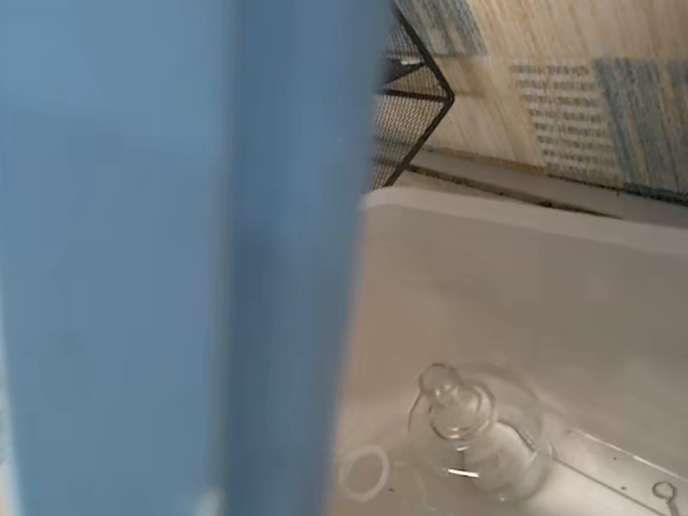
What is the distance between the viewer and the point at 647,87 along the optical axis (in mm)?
446

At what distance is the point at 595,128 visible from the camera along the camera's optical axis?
0.503 meters

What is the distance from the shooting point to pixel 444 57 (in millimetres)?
559

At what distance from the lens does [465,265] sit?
33.7cm

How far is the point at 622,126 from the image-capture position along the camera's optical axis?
48.6 centimetres

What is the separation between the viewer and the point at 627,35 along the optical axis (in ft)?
1.398

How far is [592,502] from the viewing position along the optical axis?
37.9cm

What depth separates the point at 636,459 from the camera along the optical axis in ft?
1.256

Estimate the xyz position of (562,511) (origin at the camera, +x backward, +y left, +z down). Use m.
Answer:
(-0.383, -0.120, 0.138)

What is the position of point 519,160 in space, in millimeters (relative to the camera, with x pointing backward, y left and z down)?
(-594, -150, -84)

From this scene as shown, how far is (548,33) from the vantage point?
465mm
